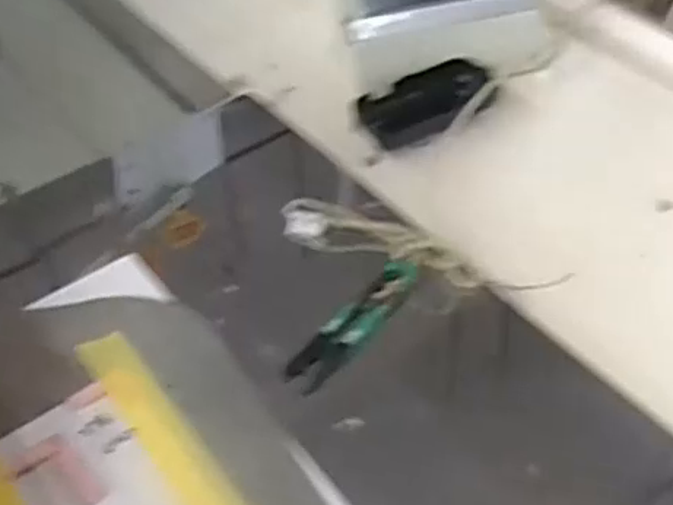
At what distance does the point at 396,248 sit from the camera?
1.663 ft

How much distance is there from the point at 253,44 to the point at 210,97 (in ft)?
0.173

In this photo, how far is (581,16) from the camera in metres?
0.691

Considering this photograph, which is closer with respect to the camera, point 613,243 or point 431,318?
point 431,318

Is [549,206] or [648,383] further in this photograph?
[549,206]

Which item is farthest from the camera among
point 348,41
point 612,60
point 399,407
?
point 612,60

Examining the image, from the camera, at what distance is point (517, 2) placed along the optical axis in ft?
2.096

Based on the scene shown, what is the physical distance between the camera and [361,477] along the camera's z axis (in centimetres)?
41.2

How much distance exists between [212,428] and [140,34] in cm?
39.9

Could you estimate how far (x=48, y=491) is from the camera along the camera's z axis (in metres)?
0.410

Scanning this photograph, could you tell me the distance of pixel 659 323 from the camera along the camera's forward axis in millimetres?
497

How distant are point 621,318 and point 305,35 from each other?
0.322 meters

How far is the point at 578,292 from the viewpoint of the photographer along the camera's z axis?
50.5 centimetres

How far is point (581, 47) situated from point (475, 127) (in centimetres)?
16.5

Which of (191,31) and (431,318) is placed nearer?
(431,318)

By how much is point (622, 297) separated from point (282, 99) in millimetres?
290

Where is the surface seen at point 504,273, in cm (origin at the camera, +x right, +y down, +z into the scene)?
(10.0, 1.3, 50.2)

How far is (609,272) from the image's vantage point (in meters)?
0.517

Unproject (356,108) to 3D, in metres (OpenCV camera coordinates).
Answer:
(0.015, -0.103, 0.609)

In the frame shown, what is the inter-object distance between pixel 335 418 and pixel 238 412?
50 millimetres

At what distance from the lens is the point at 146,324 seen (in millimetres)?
489

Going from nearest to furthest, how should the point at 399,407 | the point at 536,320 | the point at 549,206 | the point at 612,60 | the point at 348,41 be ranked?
1. the point at 399,407
2. the point at 536,320
3. the point at 549,206
4. the point at 348,41
5. the point at 612,60

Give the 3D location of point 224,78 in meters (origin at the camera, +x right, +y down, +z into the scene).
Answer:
(-0.088, -0.137, 0.668)
